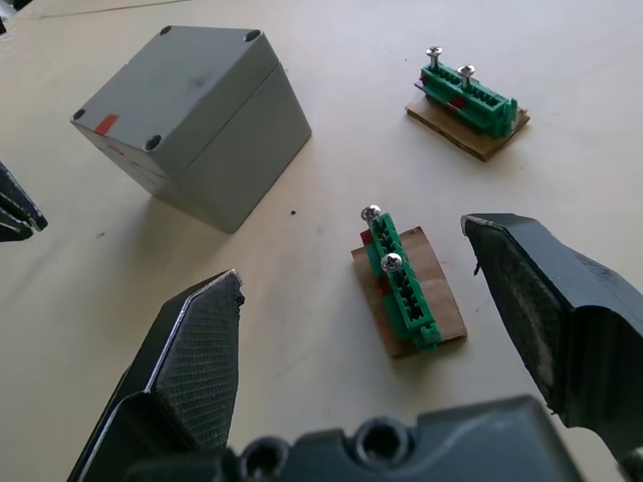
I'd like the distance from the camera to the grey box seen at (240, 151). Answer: About 6.6 in from the camera.
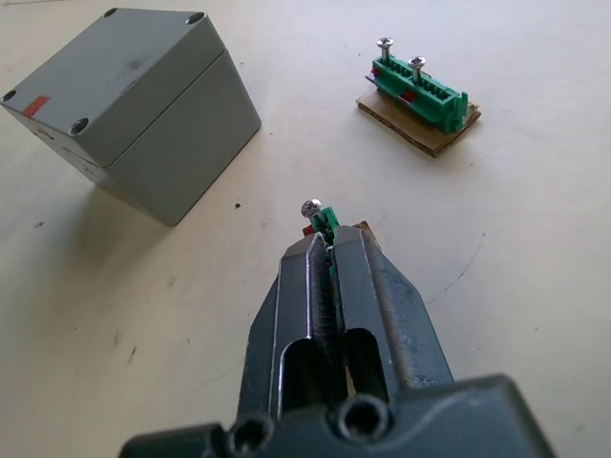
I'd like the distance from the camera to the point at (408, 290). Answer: About 2.8 in from the camera.
